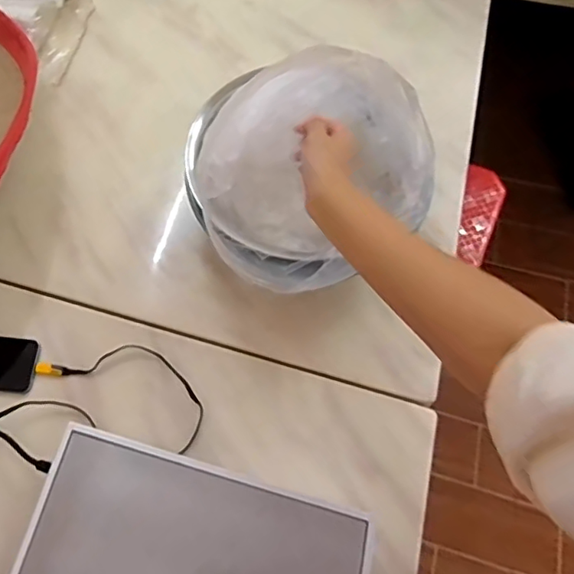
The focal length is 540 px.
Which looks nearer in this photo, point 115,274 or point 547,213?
point 115,274

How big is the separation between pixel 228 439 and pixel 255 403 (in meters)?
0.055

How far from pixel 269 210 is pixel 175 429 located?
0.303 metres

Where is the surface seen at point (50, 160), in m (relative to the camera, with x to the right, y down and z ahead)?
(-0.380, -0.203, 0.807)

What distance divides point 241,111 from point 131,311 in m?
0.326

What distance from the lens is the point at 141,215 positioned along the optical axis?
2.531ft

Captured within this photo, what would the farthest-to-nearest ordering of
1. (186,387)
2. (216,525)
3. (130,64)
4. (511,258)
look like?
(511,258) → (130,64) → (186,387) → (216,525)

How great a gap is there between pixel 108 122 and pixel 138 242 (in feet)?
0.720

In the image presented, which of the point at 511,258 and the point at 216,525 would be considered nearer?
the point at 216,525

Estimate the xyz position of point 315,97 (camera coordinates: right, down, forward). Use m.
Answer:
(0.033, -0.224, 0.623)

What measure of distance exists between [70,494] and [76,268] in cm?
33.6

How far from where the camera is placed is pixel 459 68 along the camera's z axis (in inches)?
34.55

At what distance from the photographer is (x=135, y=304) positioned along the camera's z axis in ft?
2.404

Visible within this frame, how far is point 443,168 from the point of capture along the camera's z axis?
833 mm

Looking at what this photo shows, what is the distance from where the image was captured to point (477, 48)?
2.960ft

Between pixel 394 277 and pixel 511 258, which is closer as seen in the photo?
pixel 394 277

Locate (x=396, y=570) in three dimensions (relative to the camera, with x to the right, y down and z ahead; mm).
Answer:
(114, 306, 647)

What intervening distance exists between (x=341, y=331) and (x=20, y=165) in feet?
1.839

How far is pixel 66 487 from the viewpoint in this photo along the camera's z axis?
52.1 cm

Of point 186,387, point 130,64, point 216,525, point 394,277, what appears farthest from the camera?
point 130,64

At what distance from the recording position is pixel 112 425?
67.6 cm

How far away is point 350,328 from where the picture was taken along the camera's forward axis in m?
0.742

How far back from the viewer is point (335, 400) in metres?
0.708
